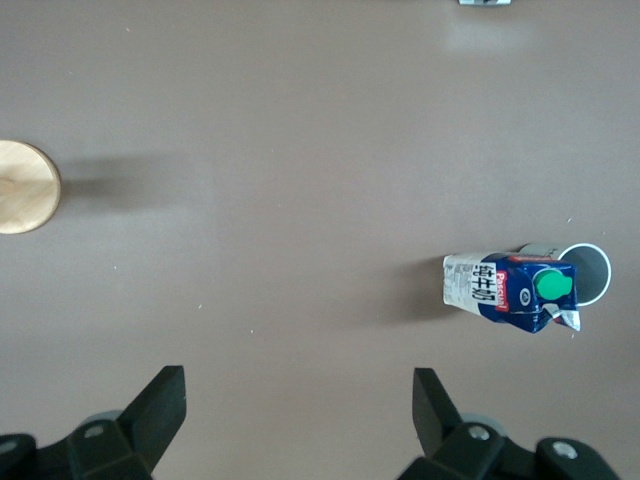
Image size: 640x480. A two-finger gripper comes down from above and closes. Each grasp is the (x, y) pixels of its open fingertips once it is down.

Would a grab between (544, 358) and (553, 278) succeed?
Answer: No

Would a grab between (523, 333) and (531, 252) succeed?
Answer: Yes

